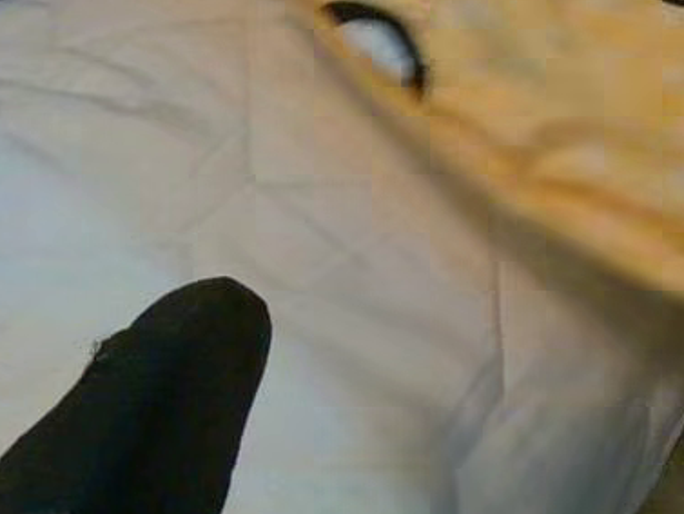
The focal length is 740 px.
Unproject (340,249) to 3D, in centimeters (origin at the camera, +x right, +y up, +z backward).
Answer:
(0.0, 0.3, -28.3)

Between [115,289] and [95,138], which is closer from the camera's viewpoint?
[115,289]

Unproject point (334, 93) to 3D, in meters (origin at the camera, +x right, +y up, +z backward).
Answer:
(-0.003, 0.069, -0.314)

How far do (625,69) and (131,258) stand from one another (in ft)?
0.663

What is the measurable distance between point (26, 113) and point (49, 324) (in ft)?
0.342

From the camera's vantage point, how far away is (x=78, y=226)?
306 millimetres

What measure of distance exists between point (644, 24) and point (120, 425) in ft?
0.894

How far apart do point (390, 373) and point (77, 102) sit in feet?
0.605

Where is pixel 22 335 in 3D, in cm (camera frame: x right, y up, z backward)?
(-11.7, -2.9, -28.9)

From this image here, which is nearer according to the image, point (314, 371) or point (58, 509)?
point (58, 509)

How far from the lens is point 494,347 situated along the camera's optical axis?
0.270 metres

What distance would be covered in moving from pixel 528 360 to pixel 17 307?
19.3cm

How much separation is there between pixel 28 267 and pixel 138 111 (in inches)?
3.10

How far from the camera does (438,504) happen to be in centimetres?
25.3

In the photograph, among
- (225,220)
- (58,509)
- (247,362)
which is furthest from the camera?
(225,220)

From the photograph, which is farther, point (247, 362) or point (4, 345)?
point (4, 345)

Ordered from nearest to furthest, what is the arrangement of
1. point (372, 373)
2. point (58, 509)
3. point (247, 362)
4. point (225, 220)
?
point (58, 509)
point (247, 362)
point (372, 373)
point (225, 220)

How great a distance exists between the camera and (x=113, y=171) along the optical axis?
315 mm

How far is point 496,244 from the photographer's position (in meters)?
0.281

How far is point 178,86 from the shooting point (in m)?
0.330

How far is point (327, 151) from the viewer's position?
30.2 cm

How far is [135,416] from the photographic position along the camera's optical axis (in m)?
0.070

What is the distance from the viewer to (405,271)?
10.94 inches
